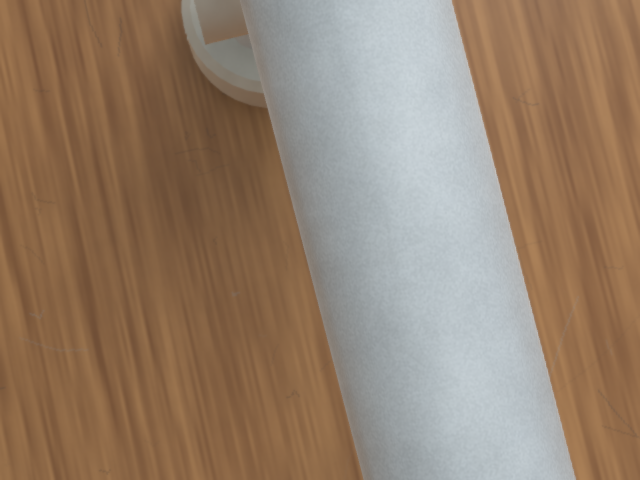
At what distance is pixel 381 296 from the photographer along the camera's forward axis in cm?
37.5

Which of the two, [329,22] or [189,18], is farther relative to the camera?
[189,18]

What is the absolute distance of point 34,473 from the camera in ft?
2.49

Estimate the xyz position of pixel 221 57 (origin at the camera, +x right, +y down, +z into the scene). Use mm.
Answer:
(-42, -77, 752)

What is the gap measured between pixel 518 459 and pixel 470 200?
0.183 feet

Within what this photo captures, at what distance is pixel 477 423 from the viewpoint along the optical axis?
37.2cm

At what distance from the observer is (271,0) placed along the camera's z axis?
0.38m

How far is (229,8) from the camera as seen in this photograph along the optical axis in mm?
666

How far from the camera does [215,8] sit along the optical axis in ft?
2.18

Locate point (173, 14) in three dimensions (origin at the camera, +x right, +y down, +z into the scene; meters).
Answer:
(-0.065, -0.101, 0.791)

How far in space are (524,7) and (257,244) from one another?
160 mm

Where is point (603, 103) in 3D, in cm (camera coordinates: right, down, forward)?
(12.5, -6.0, 78.5)

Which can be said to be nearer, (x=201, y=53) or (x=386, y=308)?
(x=386, y=308)

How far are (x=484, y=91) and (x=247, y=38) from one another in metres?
0.12

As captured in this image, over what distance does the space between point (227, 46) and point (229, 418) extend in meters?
0.16

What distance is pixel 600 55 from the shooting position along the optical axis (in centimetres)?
78.8

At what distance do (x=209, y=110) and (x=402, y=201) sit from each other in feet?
1.38

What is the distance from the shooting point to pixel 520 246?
2.542 feet

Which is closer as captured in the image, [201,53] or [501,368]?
[501,368]

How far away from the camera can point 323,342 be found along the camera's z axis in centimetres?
76.8
